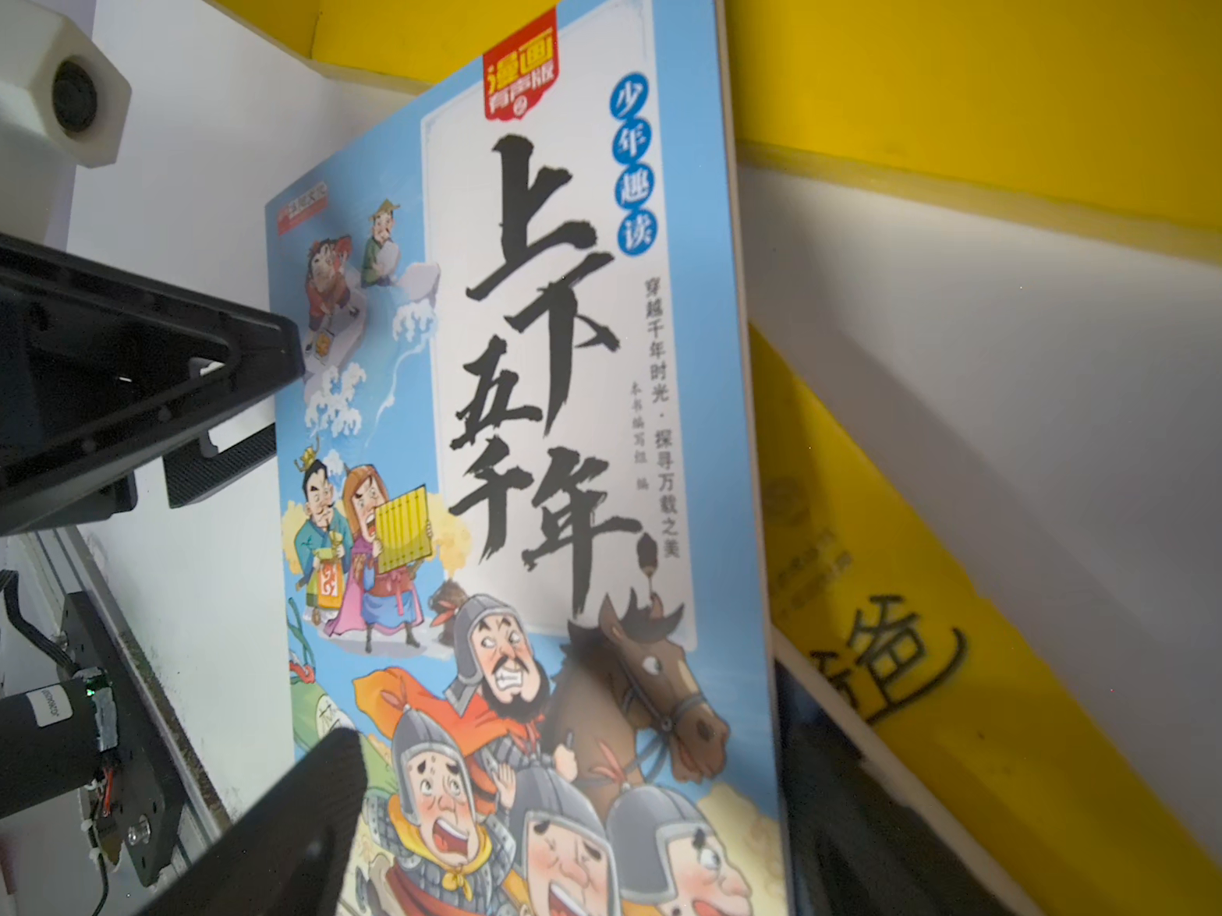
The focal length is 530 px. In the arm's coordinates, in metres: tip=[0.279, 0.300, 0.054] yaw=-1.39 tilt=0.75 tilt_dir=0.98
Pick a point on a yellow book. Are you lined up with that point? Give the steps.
Yellow book: pixel (870, 648)
Where the gripper would land if it went straight down: (606, 729)
Offset right in the image ≈ 0.045 m
Offset up in the image ≈ 0.018 m
Image right, in the arm's axes = (cos(yaw), sin(yaw)) = (cos(-1.39), sin(-1.39)) = (0.180, -0.984)
Image up, in the arm's axes = (-sin(yaw), cos(yaw)) = (0.984, 0.180)
Move = offset right × image right + offset up × image up = 0.045 × (0.180, -0.984) + 0.018 × (0.984, 0.180) = (0.026, -0.041) m
New position = tip + move = (0.279, 0.300) + (0.026, -0.041) = (0.305, 0.259) m
Length of the move = √(0.026² + (-0.041)²) = 0.049 m
Lined up (within 0.02 m)? 0.049 ≥ 0.02, so no
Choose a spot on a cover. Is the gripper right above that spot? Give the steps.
Cover: pixel (530, 404)
Where the gripper would land if it went straight down: (606, 729)
Offset right in the image ≈ -0.020 m
Offset up in the image ≈ 0.064 m
Image right, in the arm's axes = (cos(yaw), sin(yaw)) = (cos(-1.39), sin(-1.39)) = (0.180, -0.984)
Image up, in the arm's axes = (-sin(yaw), cos(yaw)) = (0.984, 0.180)
Move = offset right × image right + offset up × image up = -0.020 × (0.180, -0.984) + 0.064 × (0.984, 0.180) = (0.059, 0.031) m
New position = tip + move = (0.279, 0.300) + (0.059, 0.031) = (0.338, 0.331) m
Length of the move = √(0.059² + 0.031²) = 0.067 m
Lined up (within 0.02 m)? 0.067 ≥ 0.02, so no
